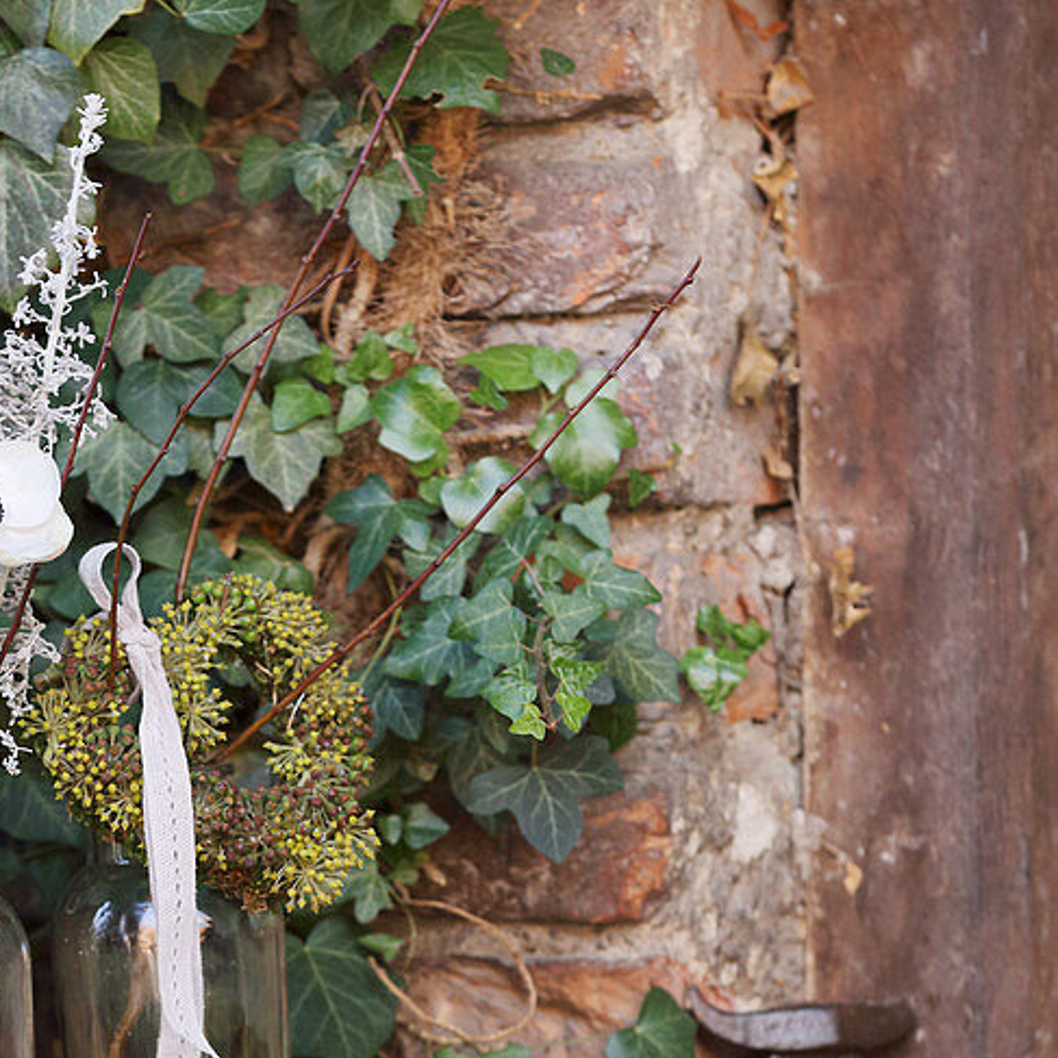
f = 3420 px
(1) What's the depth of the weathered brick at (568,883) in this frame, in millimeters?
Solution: 1333 millimeters
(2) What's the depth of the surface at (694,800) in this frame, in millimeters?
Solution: 1339 millimeters
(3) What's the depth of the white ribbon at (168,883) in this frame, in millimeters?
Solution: 1125 millimeters
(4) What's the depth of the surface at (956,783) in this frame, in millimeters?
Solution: 1368 millimeters
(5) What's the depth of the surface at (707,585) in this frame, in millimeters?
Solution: 1342 millimeters
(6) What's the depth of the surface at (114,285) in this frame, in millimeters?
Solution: 1319 millimeters
